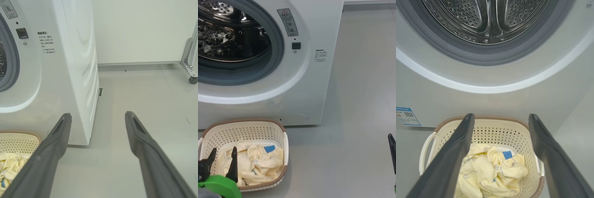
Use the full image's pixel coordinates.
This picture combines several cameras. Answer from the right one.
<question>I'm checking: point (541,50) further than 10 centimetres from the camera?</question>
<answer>Yes</answer>
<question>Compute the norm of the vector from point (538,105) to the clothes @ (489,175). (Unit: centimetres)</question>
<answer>Looks like 23.3 centimetres.</answer>
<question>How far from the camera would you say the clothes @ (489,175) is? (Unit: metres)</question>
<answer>Somewhere near 0.341 metres.</answer>
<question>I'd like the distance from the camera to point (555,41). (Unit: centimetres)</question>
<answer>Point (555,41) sits about 29.1 centimetres away.</answer>
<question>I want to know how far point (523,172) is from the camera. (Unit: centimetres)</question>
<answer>Estimated at 38.1 centimetres.</answer>
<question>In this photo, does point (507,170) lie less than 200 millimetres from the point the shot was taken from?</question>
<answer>No</answer>
